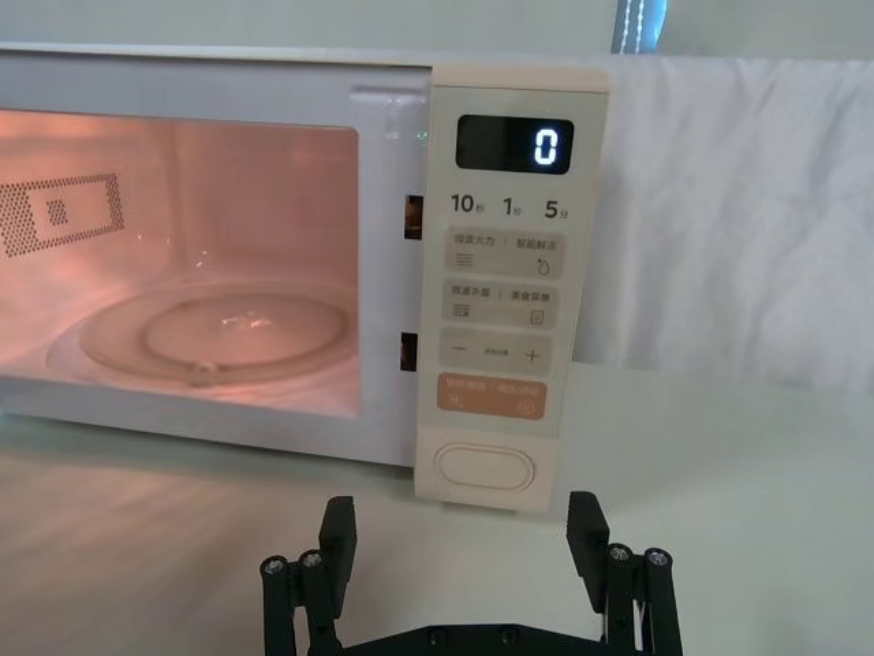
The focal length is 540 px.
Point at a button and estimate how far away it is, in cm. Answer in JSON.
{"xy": [474, 465], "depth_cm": 30.4}
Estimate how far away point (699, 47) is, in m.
0.607
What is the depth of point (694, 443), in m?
0.417
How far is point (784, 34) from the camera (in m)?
0.591
